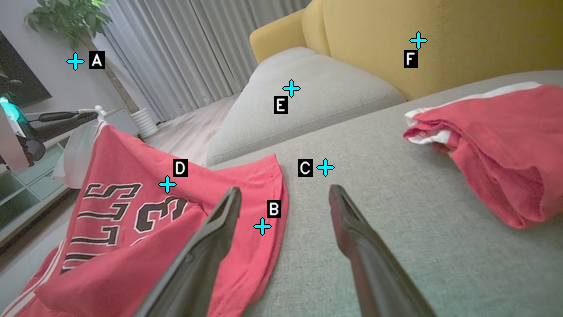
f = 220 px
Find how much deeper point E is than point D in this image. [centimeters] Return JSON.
{"estimate_cm": 42.2}

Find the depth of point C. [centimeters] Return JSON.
{"estimate_cm": 26.5}

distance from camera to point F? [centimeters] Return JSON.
{"estimate_cm": 45.2}

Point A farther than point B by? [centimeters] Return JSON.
{"estimate_cm": 225.2}

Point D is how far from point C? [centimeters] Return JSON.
{"estimate_cm": 20.9}

